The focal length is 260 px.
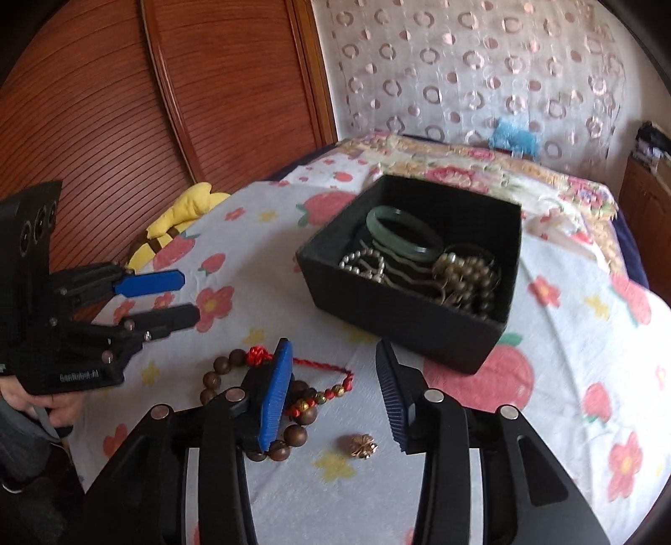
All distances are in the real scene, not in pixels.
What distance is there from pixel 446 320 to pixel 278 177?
3.175ft

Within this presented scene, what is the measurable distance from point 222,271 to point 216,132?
79.1 centimetres

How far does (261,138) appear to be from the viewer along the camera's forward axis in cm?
93.3

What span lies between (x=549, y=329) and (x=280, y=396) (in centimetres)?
19.0

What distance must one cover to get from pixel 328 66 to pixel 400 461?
96.23 inches

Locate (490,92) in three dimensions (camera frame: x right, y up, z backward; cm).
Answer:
(108.1, 131.8, -117.8)

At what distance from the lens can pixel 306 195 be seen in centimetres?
33.9

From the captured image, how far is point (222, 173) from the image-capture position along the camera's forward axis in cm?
84.4

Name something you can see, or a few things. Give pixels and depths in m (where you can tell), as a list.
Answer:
- pearl necklace (365,262)
- wooden wardrobe (105,125)
- red cord (324,364)
- green bangle (402,234)
- small gold ornament (362,445): 0.121 m
- black box (398,310): 0.135 m

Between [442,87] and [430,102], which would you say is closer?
[442,87]

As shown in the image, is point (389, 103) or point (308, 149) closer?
point (308, 149)

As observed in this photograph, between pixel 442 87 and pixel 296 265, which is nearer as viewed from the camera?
pixel 296 265

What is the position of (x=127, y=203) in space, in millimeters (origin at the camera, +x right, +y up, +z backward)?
(-660, 252, -599)

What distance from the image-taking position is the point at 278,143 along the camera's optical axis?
1.02m

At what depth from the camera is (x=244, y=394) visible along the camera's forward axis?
2.88 inches

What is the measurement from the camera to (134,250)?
49.2cm

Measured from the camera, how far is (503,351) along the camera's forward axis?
144 millimetres

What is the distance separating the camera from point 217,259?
0.900ft
